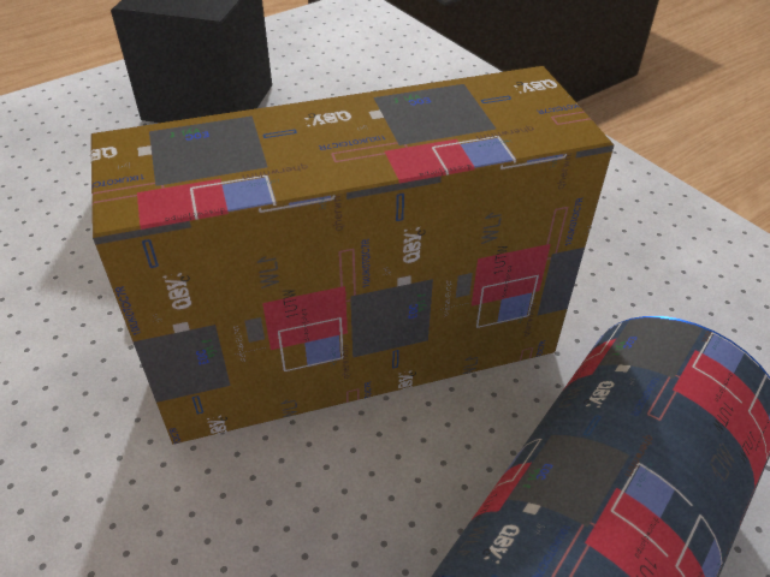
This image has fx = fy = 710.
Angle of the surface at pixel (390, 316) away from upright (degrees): 0
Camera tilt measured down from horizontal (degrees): 46
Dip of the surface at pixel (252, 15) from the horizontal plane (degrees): 90
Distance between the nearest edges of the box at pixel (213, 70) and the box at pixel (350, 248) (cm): 15.0
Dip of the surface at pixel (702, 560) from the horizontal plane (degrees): 51
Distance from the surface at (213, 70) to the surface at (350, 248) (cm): 21.3
